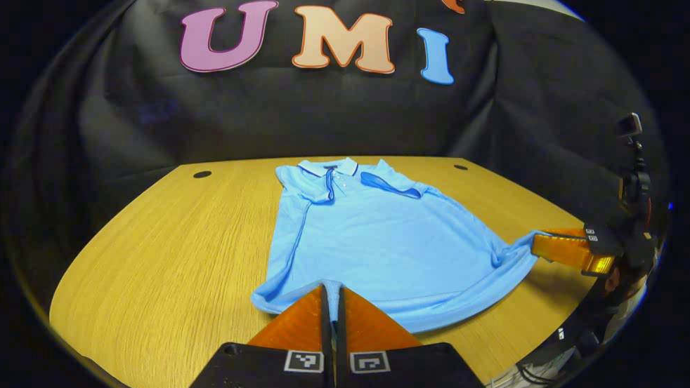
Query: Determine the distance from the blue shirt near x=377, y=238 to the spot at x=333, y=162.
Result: approximately 33.3 centimeters
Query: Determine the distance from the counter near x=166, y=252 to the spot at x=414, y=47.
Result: approximately 91.4 centimeters
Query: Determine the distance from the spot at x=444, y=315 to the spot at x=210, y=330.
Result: approximately 21.4 centimeters
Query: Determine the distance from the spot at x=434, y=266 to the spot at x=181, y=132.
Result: approximately 74.8 centimeters
